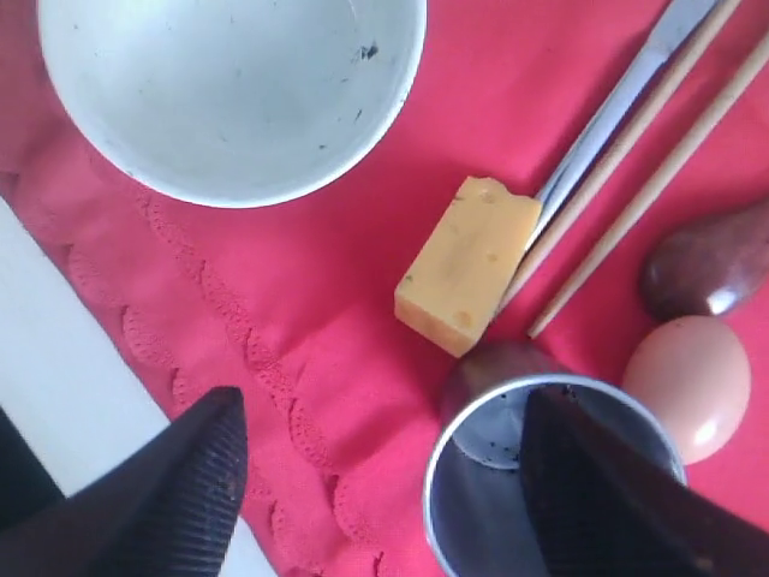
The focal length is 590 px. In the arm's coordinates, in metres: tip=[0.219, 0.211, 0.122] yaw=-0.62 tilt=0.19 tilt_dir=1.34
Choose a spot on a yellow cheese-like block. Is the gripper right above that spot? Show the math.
Yellow cheese-like block: at (449, 293)
Spot straight below the gripper: (401, 311)
Error right in the picture ≈ 0.016 m
Error up in the picture ≈ 0.008 m
Picture right, in the arm's axes = (cos(yaw), sin(yaw)) = (cos(-0.62), sin(-0.62)) = (0.814, -0.581)
Picture up, in the arm's axes = (-sin(yaw), cos(yaw)) = (0.581, 0.814)
Move = error right × picture right + error up × picture up = 0.016 × (0.814, -0.581) + 0.008 × (0.581, 0.814) = (0.018, -0.003) m
Goal = tip + move = (0.219, 0.211) + (0.018, -0.003) = (0.237, 0.208) m
Distance to move = √(0.018² + (-0.003)²) = 0.018 m
Lined up (within 0.02 m)? 0.018 < 0.02, so yes
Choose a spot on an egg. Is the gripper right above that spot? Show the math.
Egg: at (687, 372)
Spot straight below the gripper: (401, 311)
Error right in the picture ≈ 0.103 m
Error up in the picture ≈ -0.019 m
Picture right, in the arm's axes = (cos(yaw), sin(yaw)) = (cos(-0.62), sin(-0.62)) = (0.814, -0.581)
Picture up, in the arm's axes = (-sin(yaw), cos(yaw)) = (0.581, 0.814)
Move = error right × picture right + error up × picture up = 0.103 × (0.814, -0.581) + (-0.019) × (0.581, 0.814) = (0.073, -0.075) m
Goal = tip + move = (0.219, 0.211) + (0.073, -0.075) = (0.292, 0.136) m
Distance to move = √(0.073² + (-0.075)²) = 0.105 m
Lined up (within 0.02 m)? 0.105 ≥ 0.02, so no
